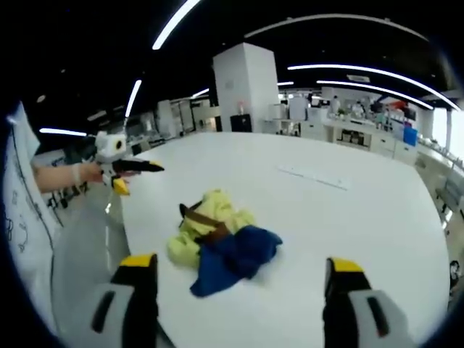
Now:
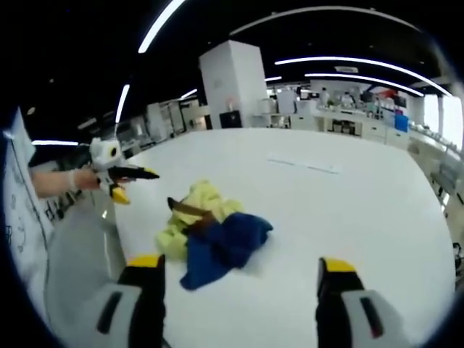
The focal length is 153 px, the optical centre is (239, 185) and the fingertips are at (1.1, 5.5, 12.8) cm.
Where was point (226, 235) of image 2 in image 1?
[238, 247]
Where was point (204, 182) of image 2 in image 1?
[216, 191]
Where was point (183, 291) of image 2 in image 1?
[193, 297]
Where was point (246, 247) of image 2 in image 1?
[256, 260]
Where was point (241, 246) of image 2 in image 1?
[252, 258]
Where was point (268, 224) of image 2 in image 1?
[278, 238]
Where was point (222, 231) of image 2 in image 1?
[234, 243]
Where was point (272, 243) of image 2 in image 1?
[280, 256]
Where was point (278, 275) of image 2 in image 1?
[284, 287]
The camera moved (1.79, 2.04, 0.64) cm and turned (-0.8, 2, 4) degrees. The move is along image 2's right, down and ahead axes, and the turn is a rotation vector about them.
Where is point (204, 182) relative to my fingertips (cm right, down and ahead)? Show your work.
Match in image 1: (216, 191)
Lens distortion: small
Corrected for the turn = (216, 191) rotated by (0.8, -2, -4) degrees = (211, 191)
Shift in y = 191 - 182 = 9 px, too small to triangulate
Depth ≈ 33.9 cm
Right of the camera ≈ -8.0 cm
Down from the camera ≈ -0.8 cm
From the fingertips = (right, down, depth) - fingertips = (-8.0, -0.8, 33.9) - (1.1, 5.5, 12.8) = (-9.1, -6.3, 21.1) cm
Between the fingers? no
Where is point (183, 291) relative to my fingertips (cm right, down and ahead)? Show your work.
Match in image 1: (193, 297)
Lens distortion: too large to triangulate
Depth ≈ 18.9 cm
Right of the camera ≈ -8.9 cm
Down from the camera ≈ 16.8 cm
From the fingertips = (right, down, depth) - fingertips = (-8.9, 16.8, 18.9) - (1.1, 5.5, 12.8) = (-10.0, 11.3, 6.1) cm
Between the fingers? no
